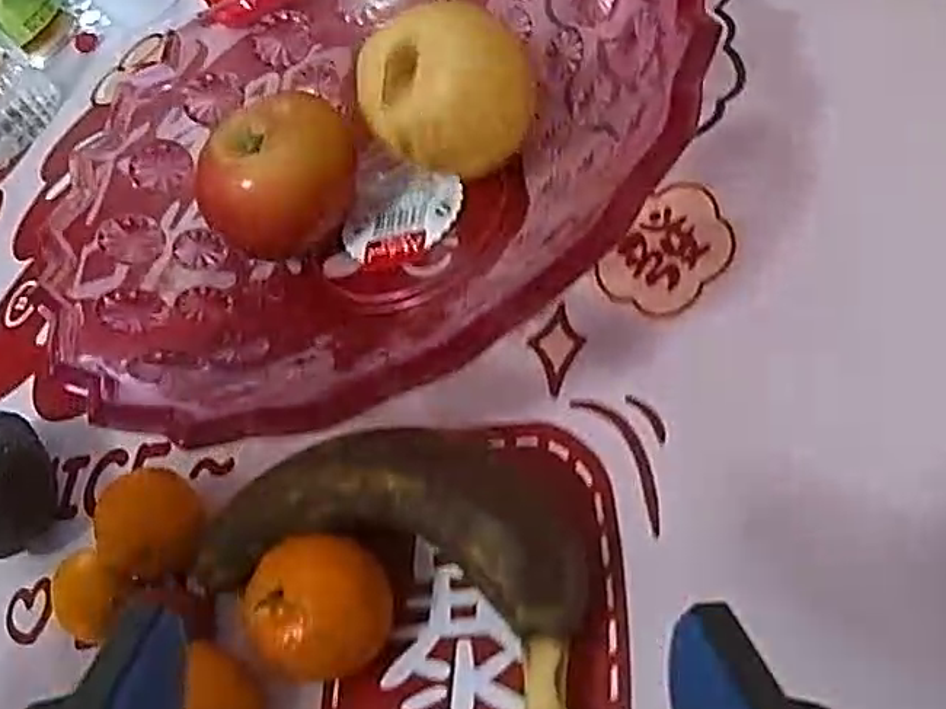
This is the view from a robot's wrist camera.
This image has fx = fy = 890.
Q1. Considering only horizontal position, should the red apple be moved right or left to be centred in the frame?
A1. Right.

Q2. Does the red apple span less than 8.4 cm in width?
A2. Yes.

